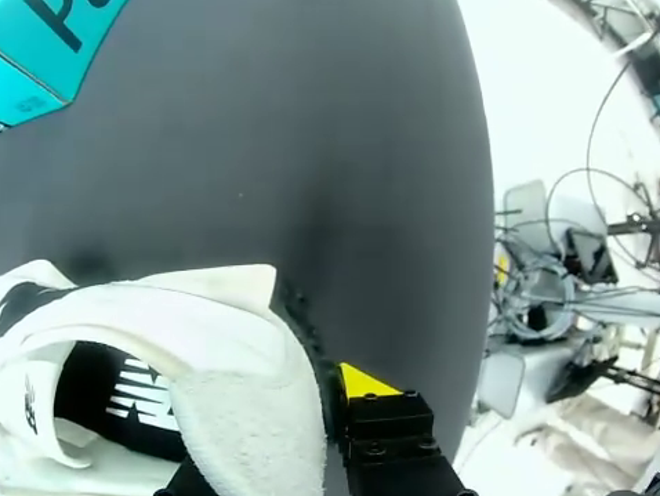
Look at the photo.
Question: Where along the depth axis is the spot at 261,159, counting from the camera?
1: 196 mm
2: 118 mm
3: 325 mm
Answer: 1: 196 mm

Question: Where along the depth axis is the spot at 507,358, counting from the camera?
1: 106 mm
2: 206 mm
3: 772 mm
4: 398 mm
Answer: 3: 772 mm

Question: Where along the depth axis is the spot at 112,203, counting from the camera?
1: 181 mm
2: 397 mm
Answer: 1: 181 mm

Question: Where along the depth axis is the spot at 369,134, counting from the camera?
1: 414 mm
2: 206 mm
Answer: 2: 206 mm

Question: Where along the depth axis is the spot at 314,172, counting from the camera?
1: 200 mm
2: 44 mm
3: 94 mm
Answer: 1: 200 mm

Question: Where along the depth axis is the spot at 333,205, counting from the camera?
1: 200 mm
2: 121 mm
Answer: 1: 200 mm

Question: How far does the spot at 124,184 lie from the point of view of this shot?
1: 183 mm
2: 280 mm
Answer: 1: 183 mm

